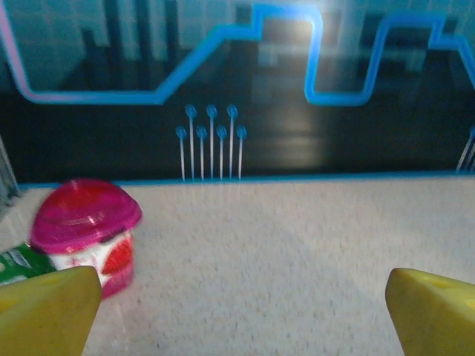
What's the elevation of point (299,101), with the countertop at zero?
Around 5.8 inches
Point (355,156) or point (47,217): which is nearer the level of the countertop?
Point (355,156)
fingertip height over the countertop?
Around 7.8 inches
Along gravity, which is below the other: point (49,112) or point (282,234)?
Point (282,234)
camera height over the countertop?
Around 10.7 inches
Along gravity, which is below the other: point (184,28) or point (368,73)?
Point (368,73)
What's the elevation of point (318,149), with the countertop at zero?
Around 2.0 inches
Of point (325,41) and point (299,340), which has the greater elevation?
Point (325,41)
